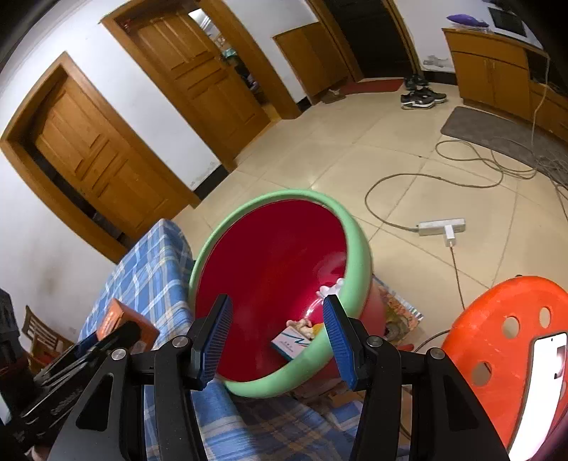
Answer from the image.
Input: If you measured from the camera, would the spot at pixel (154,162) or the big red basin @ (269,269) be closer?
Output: big red basin @ (269,269)
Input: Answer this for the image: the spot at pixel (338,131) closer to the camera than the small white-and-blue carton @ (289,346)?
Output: nope
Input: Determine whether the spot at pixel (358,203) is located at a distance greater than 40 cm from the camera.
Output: yep
